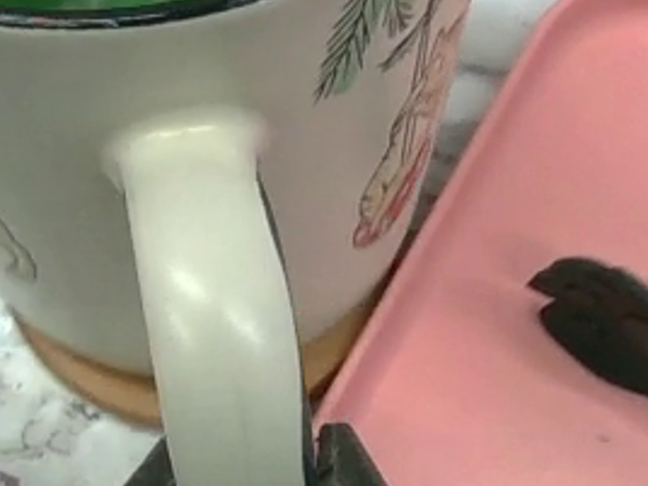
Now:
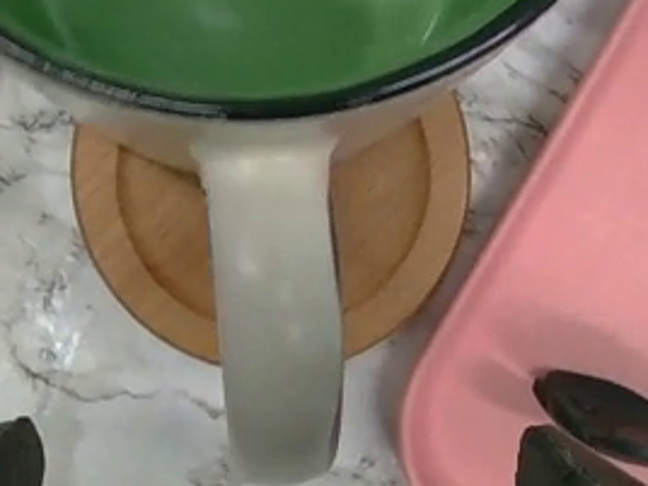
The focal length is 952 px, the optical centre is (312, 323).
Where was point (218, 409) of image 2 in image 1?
out of view
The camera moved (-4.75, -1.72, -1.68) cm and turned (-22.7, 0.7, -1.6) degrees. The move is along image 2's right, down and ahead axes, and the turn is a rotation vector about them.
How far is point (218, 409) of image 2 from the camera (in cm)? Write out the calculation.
In image 1: out of view, so can't triangulate
Depth: about 23.0 cm
